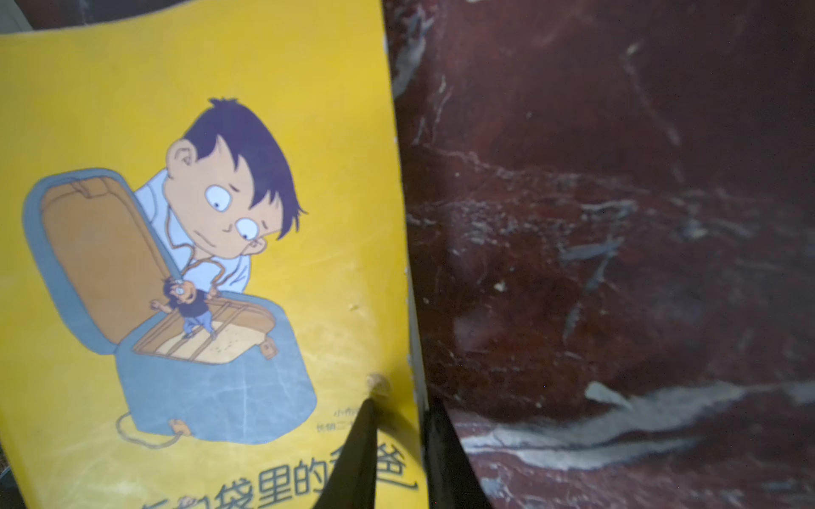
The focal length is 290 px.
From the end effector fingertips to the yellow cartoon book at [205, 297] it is 78 millimetres.
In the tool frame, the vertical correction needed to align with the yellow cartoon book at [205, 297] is 28 millimetres up.
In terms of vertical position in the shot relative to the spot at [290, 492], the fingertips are further up.
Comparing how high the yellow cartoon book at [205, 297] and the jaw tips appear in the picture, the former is higher.
